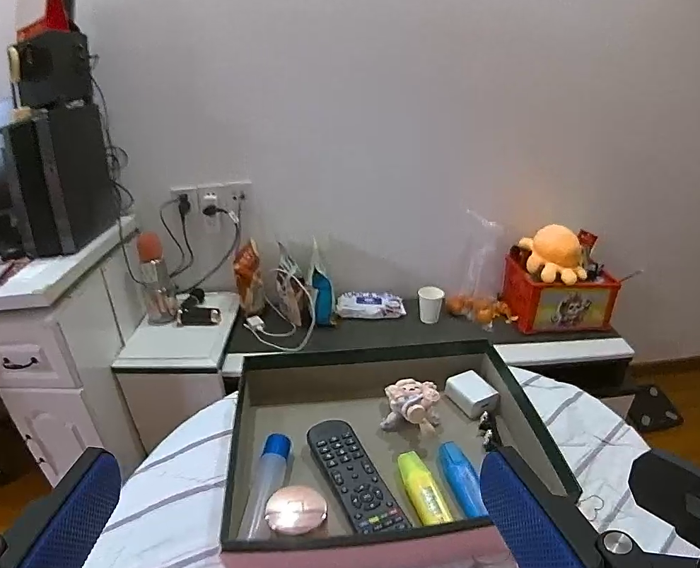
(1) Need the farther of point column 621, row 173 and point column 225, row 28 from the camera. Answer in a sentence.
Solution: As for point column 621, row 173 and point column 225, row 28, the farther away is point column 621, row 173.
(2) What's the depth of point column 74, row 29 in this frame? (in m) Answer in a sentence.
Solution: The distance from the camera to point column 74, row 29 is 0.853 m.
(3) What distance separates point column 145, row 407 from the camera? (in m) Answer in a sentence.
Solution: Point column 145, row 407 has a depth from the camera of 1.049 m.
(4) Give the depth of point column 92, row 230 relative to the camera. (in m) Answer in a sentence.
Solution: From the lens, point column 92, row 230 is about 0.994 m away.
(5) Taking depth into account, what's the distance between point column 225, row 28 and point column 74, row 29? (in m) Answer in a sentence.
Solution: The distance separating point column 225, row 28 and point column 74, row 29 is roughly 0.422 m.
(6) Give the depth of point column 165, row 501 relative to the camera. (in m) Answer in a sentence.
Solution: Point column 165, row 501 has a depth from the camera of 0.331 m.
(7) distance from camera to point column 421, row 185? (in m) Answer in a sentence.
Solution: The z-distance from the camera to point column 421, row 185 is 1.232 m.
